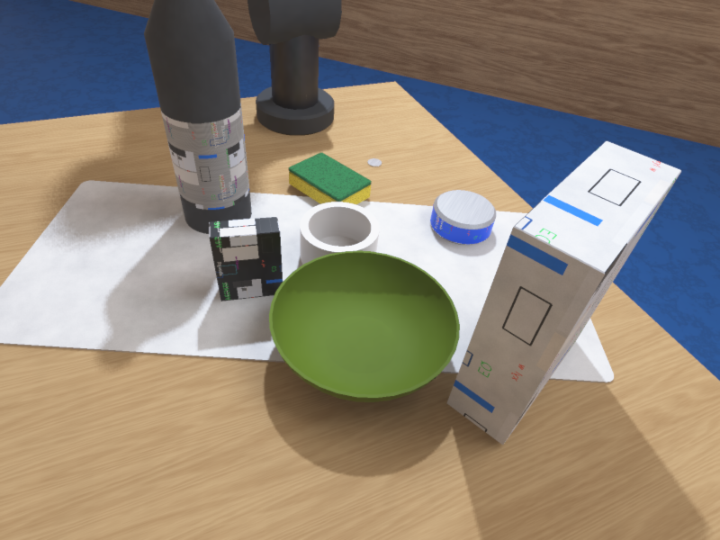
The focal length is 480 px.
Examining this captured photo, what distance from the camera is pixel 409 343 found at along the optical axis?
1.691 ft

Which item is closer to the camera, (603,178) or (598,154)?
(603,178)

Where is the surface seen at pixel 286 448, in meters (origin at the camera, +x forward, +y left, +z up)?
(0.431, 0.065, -0.159)

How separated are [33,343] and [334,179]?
1.334 ft

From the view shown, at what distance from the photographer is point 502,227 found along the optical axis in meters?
0.683

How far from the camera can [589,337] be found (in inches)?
21.54

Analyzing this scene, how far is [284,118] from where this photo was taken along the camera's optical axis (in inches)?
31.67

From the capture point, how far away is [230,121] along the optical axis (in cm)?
53.9

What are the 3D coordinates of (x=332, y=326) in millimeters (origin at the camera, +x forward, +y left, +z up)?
(526, 30, -61)

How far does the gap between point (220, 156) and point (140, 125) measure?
0.353 metres

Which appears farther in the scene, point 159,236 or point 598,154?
point 159,236

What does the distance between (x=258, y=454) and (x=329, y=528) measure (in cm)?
8.8

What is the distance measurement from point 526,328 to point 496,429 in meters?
0.133

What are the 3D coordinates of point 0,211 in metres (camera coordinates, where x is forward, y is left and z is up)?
(0.631, 0.468, 0.076)

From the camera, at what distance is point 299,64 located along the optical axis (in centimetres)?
77.2

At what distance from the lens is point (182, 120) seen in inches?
20.37

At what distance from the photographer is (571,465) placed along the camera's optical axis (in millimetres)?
439

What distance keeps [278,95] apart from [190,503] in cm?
64.2

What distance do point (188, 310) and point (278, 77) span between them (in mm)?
446

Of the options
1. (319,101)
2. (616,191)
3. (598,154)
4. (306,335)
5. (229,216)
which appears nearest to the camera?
(616,191)

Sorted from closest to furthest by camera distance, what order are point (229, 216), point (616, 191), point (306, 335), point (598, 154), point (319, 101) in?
1. point (616, 191)
2. point (598, 154)
3. point (306, 335)
4. point (229, 216)
5. point (319, 101)

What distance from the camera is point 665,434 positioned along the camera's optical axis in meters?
0.469

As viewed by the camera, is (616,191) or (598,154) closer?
(616,191)
